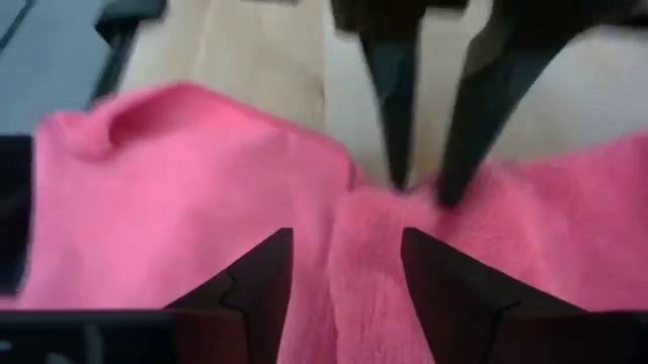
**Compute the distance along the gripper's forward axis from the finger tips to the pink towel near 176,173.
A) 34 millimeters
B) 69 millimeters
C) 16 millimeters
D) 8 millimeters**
B

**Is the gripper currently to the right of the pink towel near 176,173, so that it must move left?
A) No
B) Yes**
B

